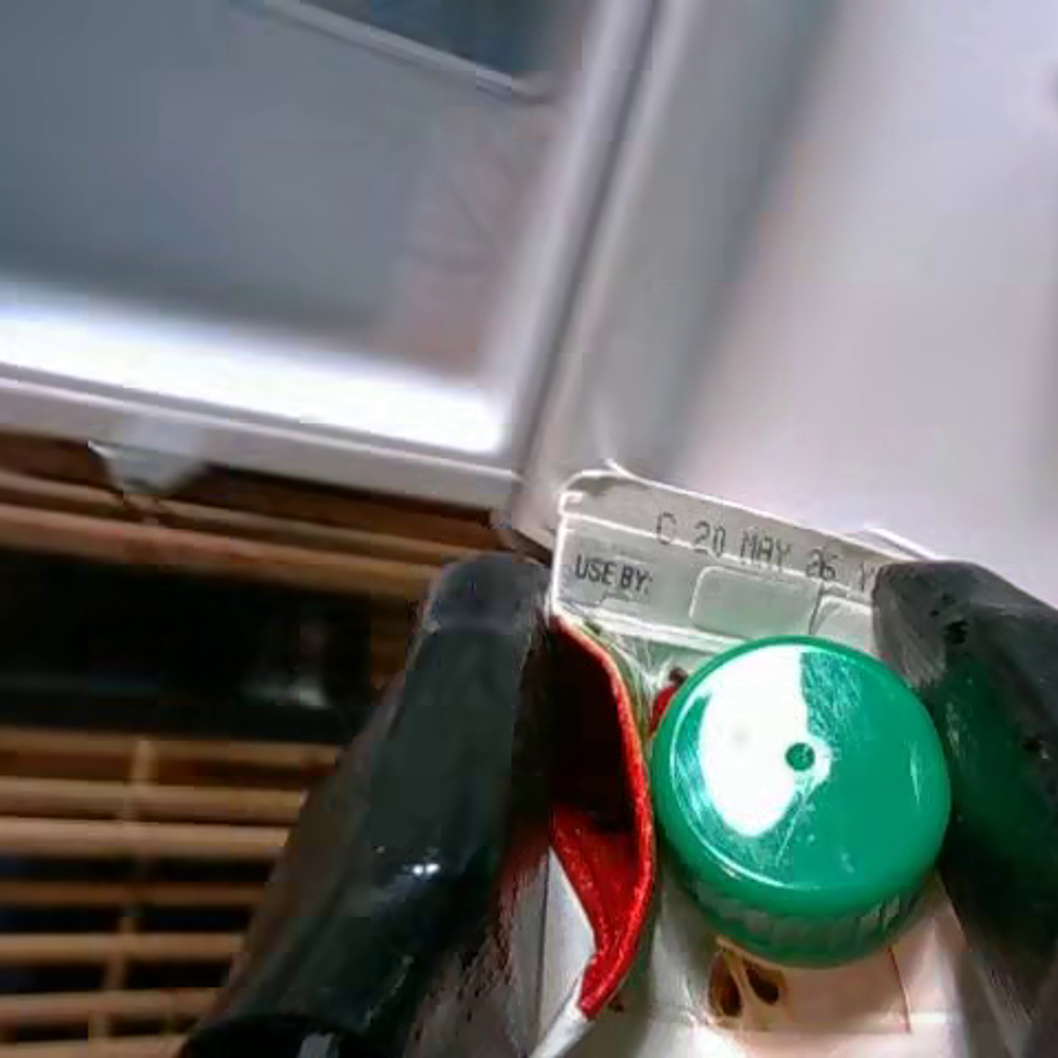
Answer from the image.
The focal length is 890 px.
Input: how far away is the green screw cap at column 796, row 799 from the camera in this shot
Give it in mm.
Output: 76 mm
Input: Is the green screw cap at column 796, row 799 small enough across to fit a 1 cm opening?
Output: No
